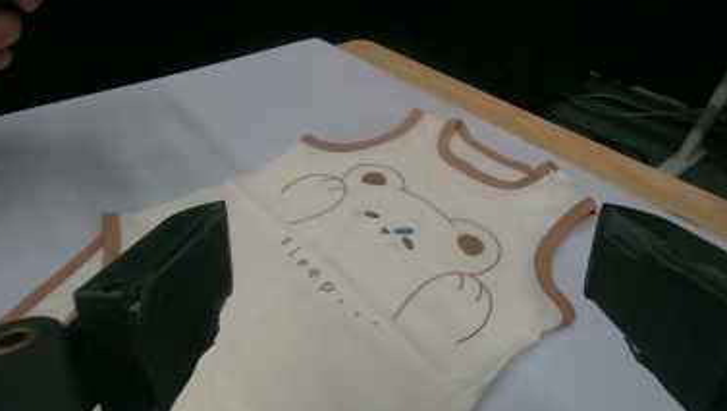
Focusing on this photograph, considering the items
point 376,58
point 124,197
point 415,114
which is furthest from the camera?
point 376,58

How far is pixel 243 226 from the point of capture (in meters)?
0.339

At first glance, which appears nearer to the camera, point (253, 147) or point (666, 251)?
point (666, 251)

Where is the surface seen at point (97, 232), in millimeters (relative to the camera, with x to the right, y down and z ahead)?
(-212, 21, 334)

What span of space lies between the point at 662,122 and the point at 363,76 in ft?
5.866

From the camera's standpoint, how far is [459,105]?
1.834 ft

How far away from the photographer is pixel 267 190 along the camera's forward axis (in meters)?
0.375

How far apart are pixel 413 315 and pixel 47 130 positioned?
43.7 centimetres

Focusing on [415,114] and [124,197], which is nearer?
[124,197]

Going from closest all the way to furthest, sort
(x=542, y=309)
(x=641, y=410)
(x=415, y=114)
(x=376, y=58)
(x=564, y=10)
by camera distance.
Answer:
(x=641, y=410) → (x=542, y=309) → (x=415, y=114) → (x=376, y=58) → (x=564, y=10)

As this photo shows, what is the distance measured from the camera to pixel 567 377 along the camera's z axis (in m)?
0.249

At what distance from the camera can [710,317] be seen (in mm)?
64

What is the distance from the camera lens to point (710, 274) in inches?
2.54

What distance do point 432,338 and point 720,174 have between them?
5.858ft

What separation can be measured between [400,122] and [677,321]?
0.421 metres

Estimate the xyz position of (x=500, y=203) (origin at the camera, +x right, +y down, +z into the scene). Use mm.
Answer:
(121, -2, 369)

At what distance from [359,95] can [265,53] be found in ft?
0.635

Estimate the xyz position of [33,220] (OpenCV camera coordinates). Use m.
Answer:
(-0.271, 0.013, 0.343)

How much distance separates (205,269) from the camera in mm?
73

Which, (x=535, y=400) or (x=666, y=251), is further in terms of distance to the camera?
(x=535, y=400)

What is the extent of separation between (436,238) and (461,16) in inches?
60.38

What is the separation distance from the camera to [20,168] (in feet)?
1.301

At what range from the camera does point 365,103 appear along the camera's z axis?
0.509 meters
